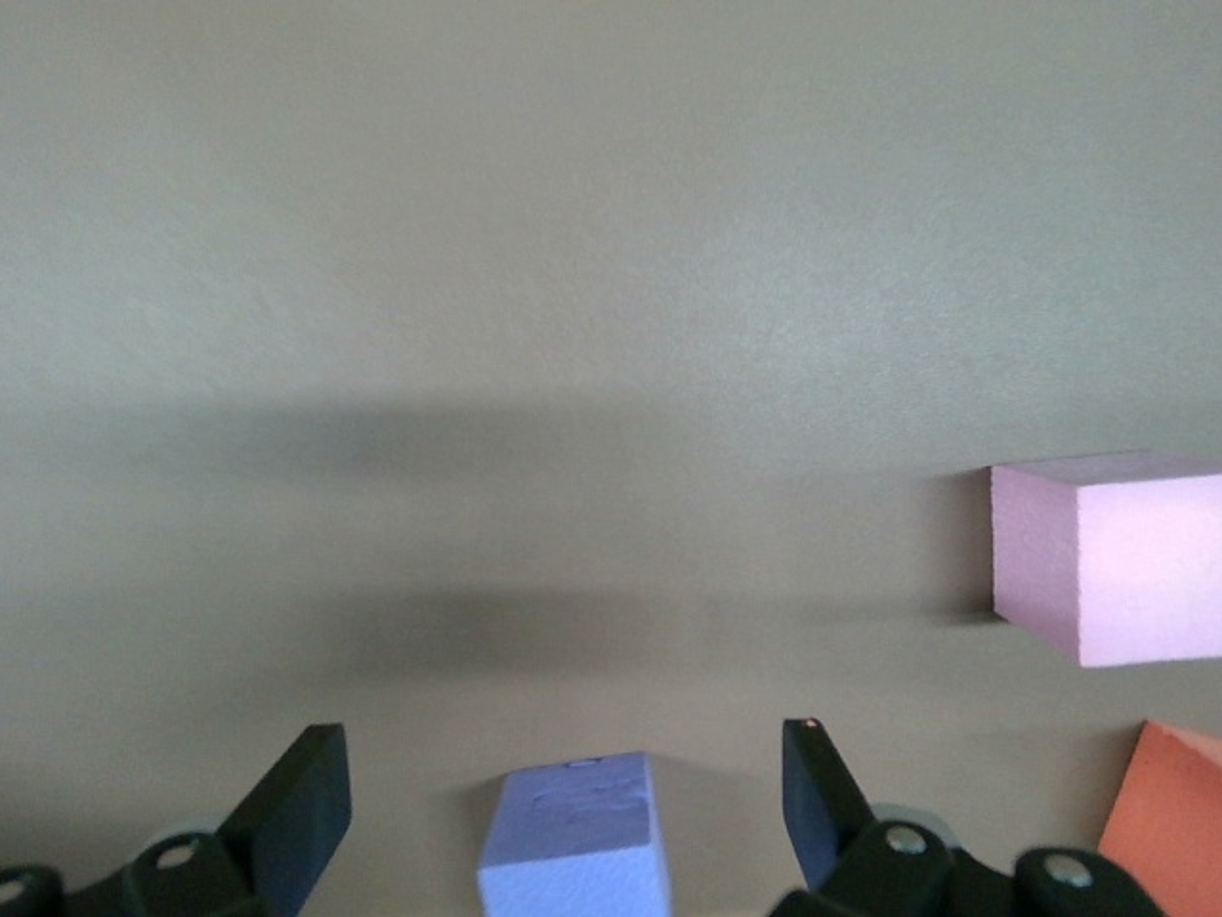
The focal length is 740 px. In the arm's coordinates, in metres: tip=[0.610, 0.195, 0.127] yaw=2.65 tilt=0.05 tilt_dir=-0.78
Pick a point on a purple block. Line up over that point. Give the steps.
Purple block: pixel (573, 851)
Going straight down, the gripper lands at: (602, 578)
Gap right in the picture ≈ -0.008 m
Gap up in the picture ≈ -0.080 m
Picture right, in the arm's axes = (cos(yaw), sin(yaw)) = (cos(2.65), sin(2.65)) = (-0.882, 0.472)
Picture up, in the arm's axes = (-sin(yaw), cos(yaw)) = (-0.472, -0.882)
Move = gap right × picture right + gap up × picture up = -0.008 × (-0.882, 0.472) + (-0.080) × (-0.472, -0.882) = (0.045, 0.067) m
Goal = tip + move = (0.610, 0.195) + (0.045, 0.067) = (0.655, 0.262) m
Length of the move = √(0.045² + 0.067²) = 0.081 m
Lined up before the move (within 0.02 m)? 0.081 ≥ 0.02, so no
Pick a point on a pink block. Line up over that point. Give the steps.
Pink block: pixel (1108, 583)
Going straight down, the gripper lands at: (602, 578)
Gap right in the picture ≈ 0.165 m
Gap up in the picture ≈ 0.011 m
Picture right, in the arm's axes = (cos(yaw), sin(yaw)) = (cos(2.65), sin(2.65)) = (-0.882, 0.472)
Picture up, in the arm's axes = (-sin(yaw), cos(yaw)) = (-0.472, -0.882)
Move = gap right × picture right + gap up × picture up = 0.165 × (-0.882, 0.472) + 0.011 × (-0.472, -0.882) = (-0.151, 0.068) m
Goal = tip + move = (0.610, 0.195) + (-0.151, 0.068) = (0.459, 0.263) m
Length of the move = √((-0.151)² + 0.068²) = 0.166 m
Lined up before the move (within 0.02 m)? 0.166 ≥ 0.02, so no
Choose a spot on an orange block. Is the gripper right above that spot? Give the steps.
Orange block: pixel (1165, 793)
Going straight down, the gripper lands at: (602, 578)
Gap right in the picture ≈ 0.215 m
Gap up in the picture ≈ -0.081 m
Picture right, in the arm's axes = (cos(yaw), sin(yaw)) = (cos(2.65), sin(2.65)) = (-0.882, 0.472)
Picture up, in the arm's axes = (-sin(yaw), cos(yaw)) = (-0.472, -0.882)
Move = gap right × picture right + gap up × picture up = 0.215 × (-0.882, 0.472) + (-0.081) × (-0.472, -0.882) = (-0.151, 0.173) m
Goal = tip + move = (0.610, 0.195) + (-0.151, 0.173) = (0.459, 0.368) m
Length of the move = √((-0.151)² + 0.173²) = 0.230 m
Lined up (within 0.02 m)? 0.230 ≥ 0.02, so no
